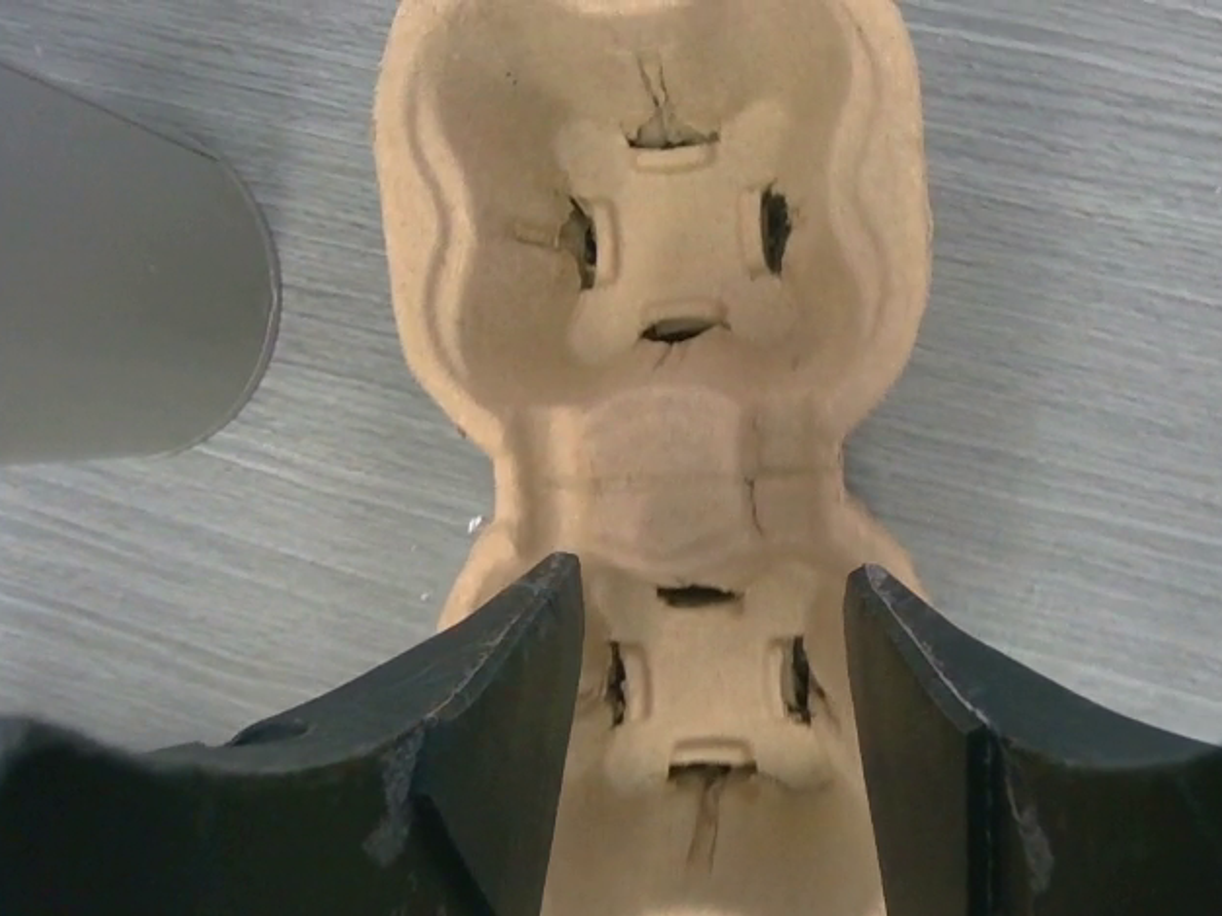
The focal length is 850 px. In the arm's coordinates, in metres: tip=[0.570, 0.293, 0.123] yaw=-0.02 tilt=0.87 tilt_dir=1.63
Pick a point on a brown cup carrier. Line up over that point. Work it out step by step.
Brown cup carrier: pixel (655, 176)
Spot straight below the gripper: (724, 566)
Error right in the picture ≈ -0.020 m
Error up in the picture ≈ 0.092 m
Picture right, in the arm's axes = (cos(yaw), sin(yaw)) = (cos(-0.02), sin(-0.02)) = (1.000, -0.020)
Picture up, in the arm's axes = (-sin(yaw), cos(yaw)) = (0.020, 1.000)
Move = error right · picture right + error up · picture up = -0.020 · (1.000, -0.020) + 0.092 · (0.020, 1.000) = (-0.018, 0.092) m
Goal = tip + move = (0.570, 0.293) + (-0.018, 0.092) = (0.552, 0.385) m
Distance to move = √((-0.018)² + 0.092²) = 0.094 m
Lined up to begin with (within 0.02 m)? 0.094 ≥ 0.02, so no
